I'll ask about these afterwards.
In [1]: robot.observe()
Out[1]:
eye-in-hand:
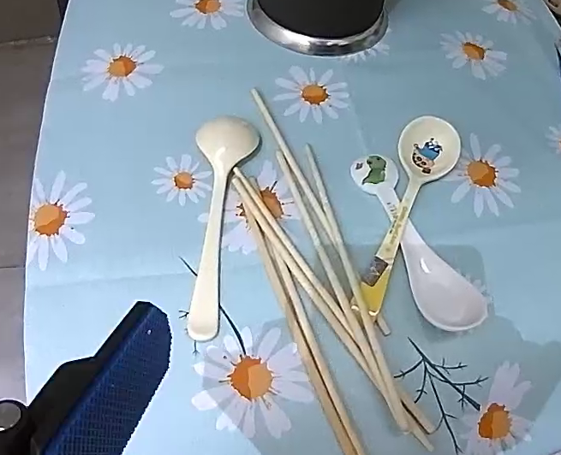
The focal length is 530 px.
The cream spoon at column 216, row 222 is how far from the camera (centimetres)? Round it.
Approximately 32 cm.
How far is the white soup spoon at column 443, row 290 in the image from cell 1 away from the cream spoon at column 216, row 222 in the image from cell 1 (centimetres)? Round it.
Approximately 14 cm.
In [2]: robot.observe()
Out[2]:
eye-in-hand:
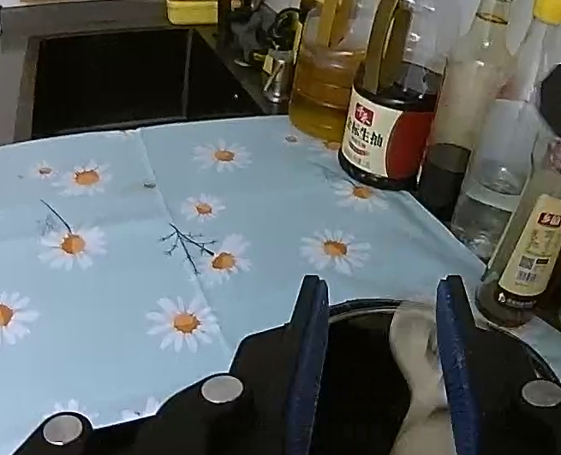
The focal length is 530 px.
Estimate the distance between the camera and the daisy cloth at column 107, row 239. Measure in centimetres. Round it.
Approximately 45 cm.
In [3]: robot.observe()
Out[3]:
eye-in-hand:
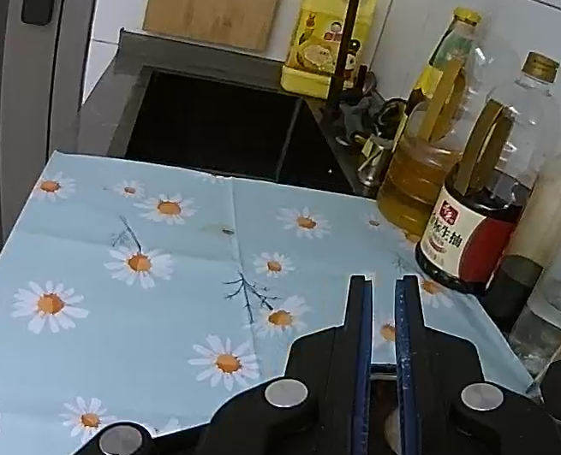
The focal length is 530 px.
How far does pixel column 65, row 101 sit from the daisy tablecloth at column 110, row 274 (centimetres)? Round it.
Approximately 77 cm.
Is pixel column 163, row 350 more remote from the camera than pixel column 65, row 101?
No.
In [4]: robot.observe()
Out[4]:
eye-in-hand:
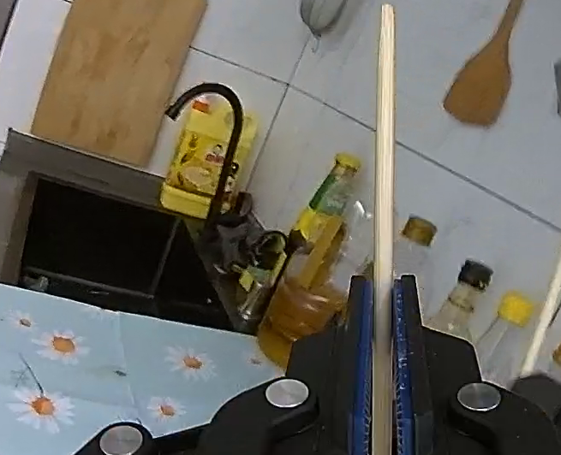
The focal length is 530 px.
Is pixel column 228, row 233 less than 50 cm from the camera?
No.
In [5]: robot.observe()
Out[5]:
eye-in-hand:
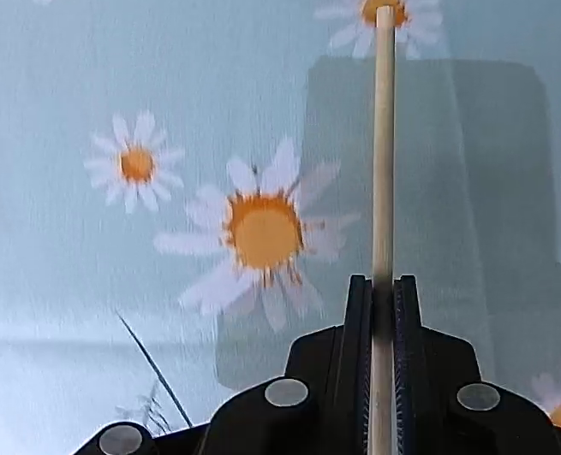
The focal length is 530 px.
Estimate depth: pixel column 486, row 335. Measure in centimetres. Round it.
Approximately 18 cm.
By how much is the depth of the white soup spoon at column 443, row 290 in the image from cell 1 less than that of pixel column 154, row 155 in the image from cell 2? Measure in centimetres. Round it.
28 cm.
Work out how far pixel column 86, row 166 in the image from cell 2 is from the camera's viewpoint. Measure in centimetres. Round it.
Approximately 54 cm.
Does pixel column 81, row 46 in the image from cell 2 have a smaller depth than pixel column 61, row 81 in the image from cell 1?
No.
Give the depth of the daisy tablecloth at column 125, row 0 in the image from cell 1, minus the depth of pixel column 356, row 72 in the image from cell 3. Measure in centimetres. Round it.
-58 cm.
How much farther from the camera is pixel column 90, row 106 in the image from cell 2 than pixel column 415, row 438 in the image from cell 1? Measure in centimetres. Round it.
69 cm.
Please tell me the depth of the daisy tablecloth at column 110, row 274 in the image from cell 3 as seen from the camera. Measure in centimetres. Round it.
Approximately 44 cm.
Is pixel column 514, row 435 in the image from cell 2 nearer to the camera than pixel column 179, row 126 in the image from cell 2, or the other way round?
Pixel column 514, row 435 in the image from cell 2.
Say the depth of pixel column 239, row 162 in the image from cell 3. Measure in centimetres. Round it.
Approximately 107 cm.
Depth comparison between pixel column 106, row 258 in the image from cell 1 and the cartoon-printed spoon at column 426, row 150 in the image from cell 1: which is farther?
The cartoon-printed spoon at column 426, row 150 in the image from cell 1.
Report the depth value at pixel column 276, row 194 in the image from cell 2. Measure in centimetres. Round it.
Approximately 53 cm.
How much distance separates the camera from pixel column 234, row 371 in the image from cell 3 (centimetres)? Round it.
Approximately 39 cm.
